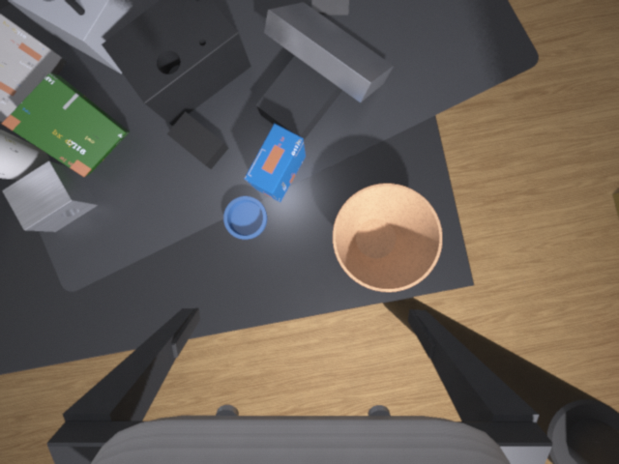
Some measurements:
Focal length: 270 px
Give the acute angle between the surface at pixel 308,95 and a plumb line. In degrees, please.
90°
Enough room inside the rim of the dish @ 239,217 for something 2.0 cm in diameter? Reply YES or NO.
YES
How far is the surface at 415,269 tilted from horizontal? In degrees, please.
65°
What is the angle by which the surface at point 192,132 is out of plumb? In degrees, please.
90°
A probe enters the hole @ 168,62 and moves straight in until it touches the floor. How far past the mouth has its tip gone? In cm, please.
2.3 cm
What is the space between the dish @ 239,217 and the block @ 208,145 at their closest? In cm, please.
5.4 cm
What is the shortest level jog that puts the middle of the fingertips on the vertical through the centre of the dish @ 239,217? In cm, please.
10.4 cm
